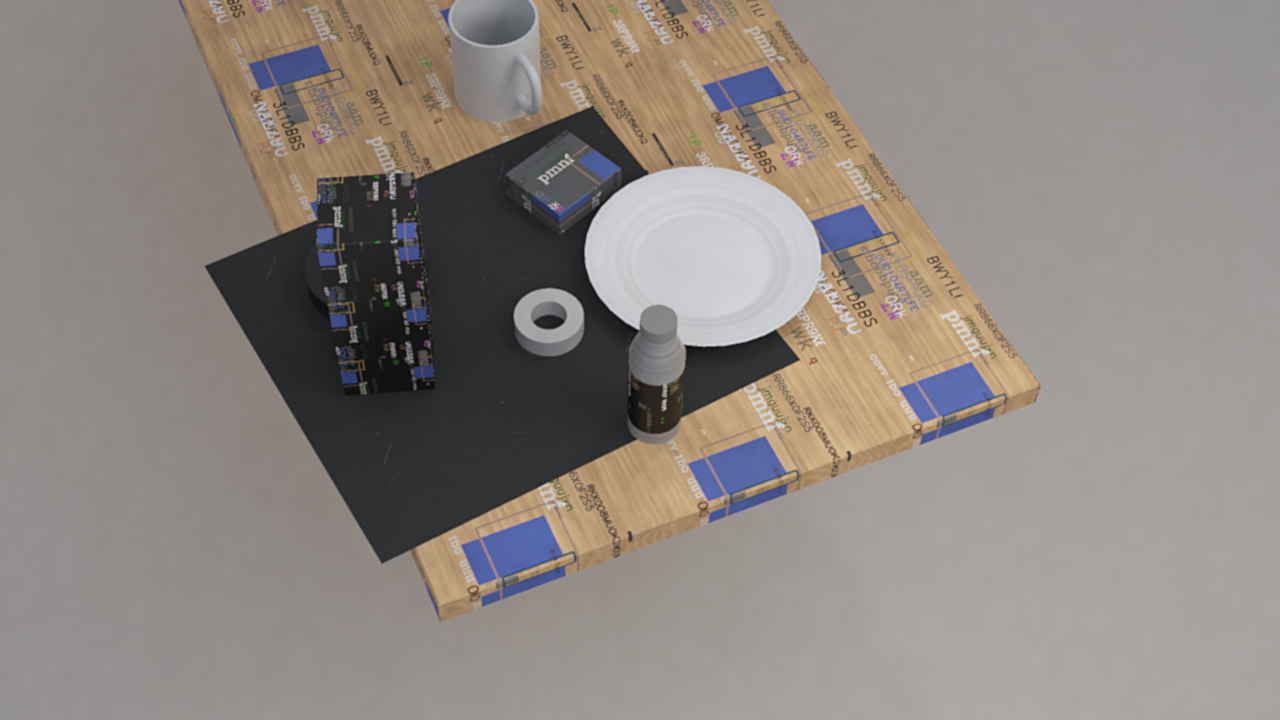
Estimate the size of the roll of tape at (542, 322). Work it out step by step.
Physical size ≈ 6.0 cm
Endpoints: (514, 322), (583, 322)
Size in pixels = 583 − 514 = 69 px
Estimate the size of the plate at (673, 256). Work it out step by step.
Physical size ≈ 21.2 cm
Endpoints: (585, 256), (820, 256)
Size in pixels = 820 − 585 = 235 px
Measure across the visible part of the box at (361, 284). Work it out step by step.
Physical size ≈ 8.1 cm
Endpoints: (325, 289), (426, 278)
Size in pixels = √((426 − 325)² + (289 − 278)²) = 102 px
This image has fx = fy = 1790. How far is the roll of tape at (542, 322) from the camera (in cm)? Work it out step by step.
Distance = focal length × physical size ÷ size in pixels = 1790 × 6.0 ÷ 69 = 155.7 cm
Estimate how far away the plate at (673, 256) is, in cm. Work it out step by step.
Distance = focal length × physical size ÷ size in pixels = 1790 × 21.2 ÷ 235 = 161.5 cm
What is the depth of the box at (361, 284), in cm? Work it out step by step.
Distance = focal length × physical size ÷ size in pixels = 1790 × 8.1 ÷ 102 = 142.1 cm
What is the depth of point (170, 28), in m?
2.719
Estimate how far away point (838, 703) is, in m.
2.060
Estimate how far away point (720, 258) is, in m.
1.632
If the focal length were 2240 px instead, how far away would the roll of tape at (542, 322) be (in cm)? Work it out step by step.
Distance = focal length × physical size ÷ size in pixels = 2240 × 6.0 ÷ 69 = 194.8 cm
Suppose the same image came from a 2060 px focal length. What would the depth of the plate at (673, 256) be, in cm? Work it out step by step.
Distance = focal length × physical size ÷ size in pixels = 2060 × 21.2 ÷ 235 = 185.8 cm
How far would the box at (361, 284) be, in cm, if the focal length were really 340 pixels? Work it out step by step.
Distance = focal length × physical size ÷ size in pixels = 340 × 8.1 ÷ 102 = 27.0 cm
